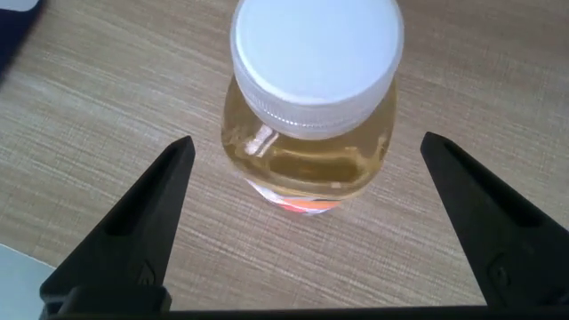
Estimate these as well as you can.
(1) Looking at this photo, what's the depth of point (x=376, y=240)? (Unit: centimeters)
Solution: 23.7
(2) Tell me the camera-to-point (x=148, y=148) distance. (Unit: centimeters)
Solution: 25.0
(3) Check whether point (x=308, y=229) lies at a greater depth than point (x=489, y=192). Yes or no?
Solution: Yes
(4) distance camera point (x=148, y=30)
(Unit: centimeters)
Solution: 27.6
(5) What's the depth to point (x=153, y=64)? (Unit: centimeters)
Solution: 26.8
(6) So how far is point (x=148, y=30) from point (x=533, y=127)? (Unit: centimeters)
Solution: 36.6
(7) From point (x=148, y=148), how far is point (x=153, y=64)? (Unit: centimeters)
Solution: 8.0
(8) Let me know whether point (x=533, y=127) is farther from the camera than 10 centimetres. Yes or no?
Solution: Yes
